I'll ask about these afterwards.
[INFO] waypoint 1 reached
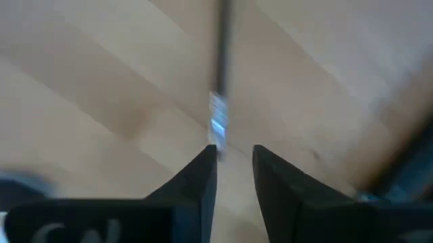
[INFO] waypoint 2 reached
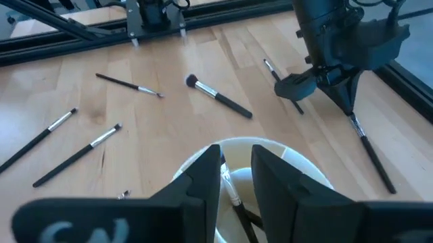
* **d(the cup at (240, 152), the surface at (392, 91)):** 34 centimeters
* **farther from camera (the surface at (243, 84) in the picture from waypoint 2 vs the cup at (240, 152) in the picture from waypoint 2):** The surface at (243, 84) in the picture from waypoint 2
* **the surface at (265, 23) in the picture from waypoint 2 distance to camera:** 56 centimeters
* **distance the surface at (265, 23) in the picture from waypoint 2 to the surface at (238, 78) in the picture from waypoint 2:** 22 centimeters
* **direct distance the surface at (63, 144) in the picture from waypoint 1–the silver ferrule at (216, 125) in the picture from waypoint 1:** 13 centimeters
